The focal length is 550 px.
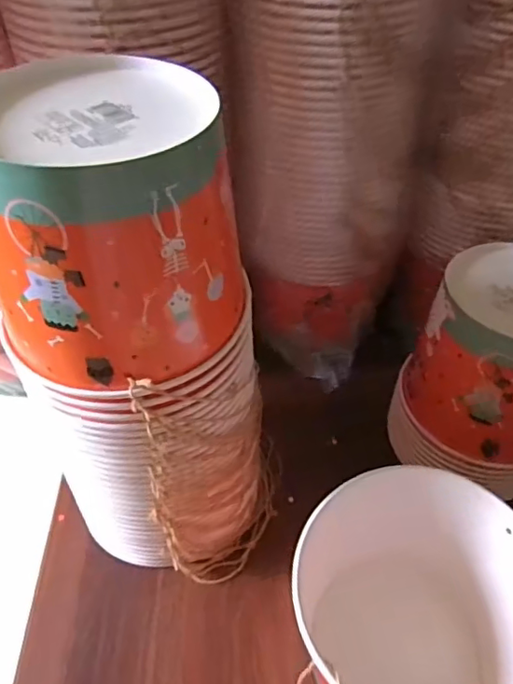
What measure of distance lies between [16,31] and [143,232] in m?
0.246

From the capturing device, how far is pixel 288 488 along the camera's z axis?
1.775 feet

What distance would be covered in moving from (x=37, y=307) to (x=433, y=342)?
1.046ft

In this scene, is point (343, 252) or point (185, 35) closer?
point (185, 35)

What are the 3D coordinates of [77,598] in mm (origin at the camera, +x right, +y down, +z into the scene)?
(-151, 217, 477)

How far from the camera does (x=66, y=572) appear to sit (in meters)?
0.491

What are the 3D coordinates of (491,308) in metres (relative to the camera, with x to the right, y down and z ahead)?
(0.190, -0.027, 0.437)

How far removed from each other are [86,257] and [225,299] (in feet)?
0.312

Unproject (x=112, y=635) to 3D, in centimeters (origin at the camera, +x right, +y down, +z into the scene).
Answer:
(-11.6, 23.8, 45.6)

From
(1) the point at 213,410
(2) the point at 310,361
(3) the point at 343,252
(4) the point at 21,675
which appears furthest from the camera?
(2) the point at 310,361

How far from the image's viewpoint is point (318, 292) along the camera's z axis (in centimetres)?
55.8

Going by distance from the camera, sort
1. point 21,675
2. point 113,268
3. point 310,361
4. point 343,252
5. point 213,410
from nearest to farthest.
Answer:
1. point 113,268
2. point 213,410
3. point 21,675
4. point 343,252
5. point 310,361

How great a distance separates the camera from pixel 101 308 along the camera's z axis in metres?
0.285

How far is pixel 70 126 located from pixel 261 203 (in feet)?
0.738

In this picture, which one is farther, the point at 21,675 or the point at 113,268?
the point at 21,675

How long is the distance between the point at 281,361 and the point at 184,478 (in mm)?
300

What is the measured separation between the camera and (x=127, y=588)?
1.577 ft

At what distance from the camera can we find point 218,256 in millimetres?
310

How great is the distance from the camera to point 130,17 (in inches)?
14.61

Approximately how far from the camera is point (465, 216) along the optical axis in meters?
0.511

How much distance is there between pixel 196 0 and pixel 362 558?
1.487ft

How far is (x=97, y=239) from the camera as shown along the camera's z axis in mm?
261

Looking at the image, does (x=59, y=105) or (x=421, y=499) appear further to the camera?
(x=421, y=499)
